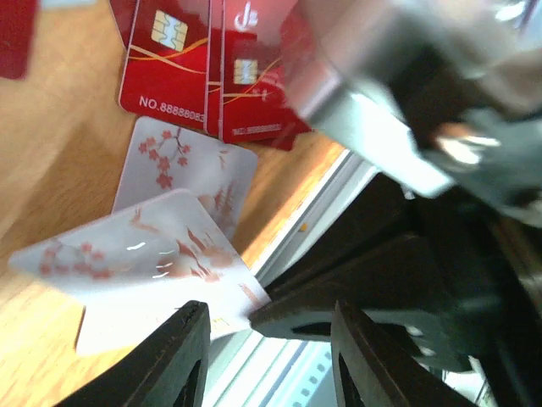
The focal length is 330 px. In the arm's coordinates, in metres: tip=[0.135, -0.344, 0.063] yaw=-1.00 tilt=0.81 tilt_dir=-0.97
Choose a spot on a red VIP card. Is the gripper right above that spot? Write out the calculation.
Red VIP card: pixel (164, 80)
Going straight down, the gripper lands at: (214, 278)
Offset right in the image ≈ 0.005 m (measured parallel to the ground, though from here the point appears left of the landing spot)
Offset up in the image ≈ 0.061 m
Image right, in the arm's axes = (cos(yaw), sin(yaw)) = (cos(-1.00), sin(-1.00)) = (0.540, -0.841)
Image up, in the arm's axes = (-sin(yaw), cos(yaw)) = (0.841, 0.540)
Move = offset right · image right + offset up · image up = 0.005 · (0.540, -0.841) + 0.061 · (0.841, 0.540) = (0.054, 0.029) m
Goal = tip + move = (0.135, -0.344) + (0.054, 0.029) = (0.189, -0.315) m
Distance to move = √(0.054² + 0.029²) = 0.061 m
Lined up (within 0.02 m)? 0.061 ≥ 0.02, so no
